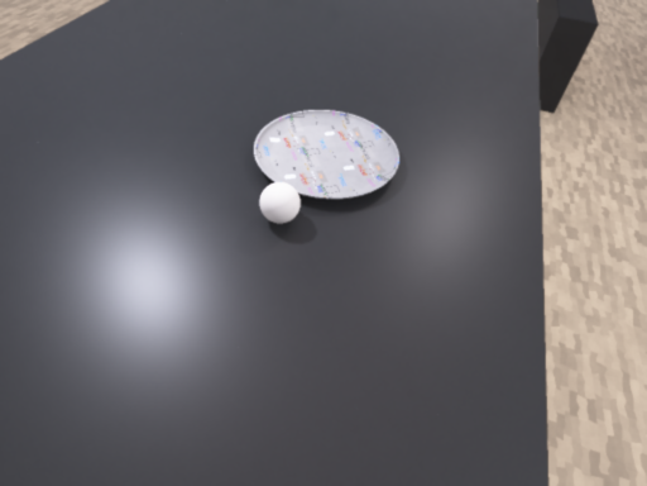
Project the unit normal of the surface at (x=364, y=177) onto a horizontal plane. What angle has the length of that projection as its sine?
about 1°
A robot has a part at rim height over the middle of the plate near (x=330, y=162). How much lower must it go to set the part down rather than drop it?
about 0.4 inches
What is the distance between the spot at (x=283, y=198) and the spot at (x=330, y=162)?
about 4.6 inches
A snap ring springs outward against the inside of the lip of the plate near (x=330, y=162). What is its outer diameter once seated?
about 6.4 inches
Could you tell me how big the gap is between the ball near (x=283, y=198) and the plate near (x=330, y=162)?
about 0.4 inches
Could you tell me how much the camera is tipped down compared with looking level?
about 47°
